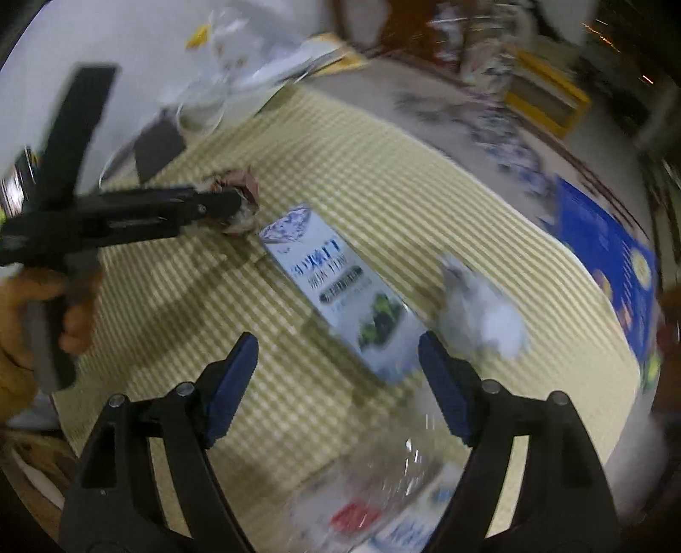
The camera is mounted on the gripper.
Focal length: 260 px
From the camera, how far is the point at (264, 156)? In millimetres, please. Answer: 267
The point at (340, 276) is further than the point at (192, 395) by how much? In millimetres, please. Answer: 111
which of the point at (177, 166) and the point at (344, 344) does the camera see from farther away Answer: point at (177, 166)
